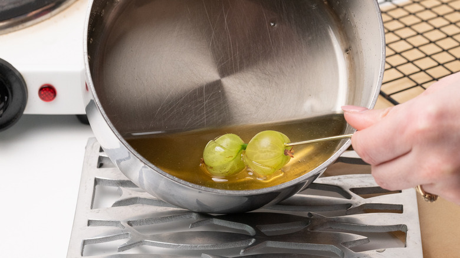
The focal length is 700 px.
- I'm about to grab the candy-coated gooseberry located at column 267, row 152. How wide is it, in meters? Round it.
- 0.02m.
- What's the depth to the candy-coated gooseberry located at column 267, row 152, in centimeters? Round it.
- 33cm.
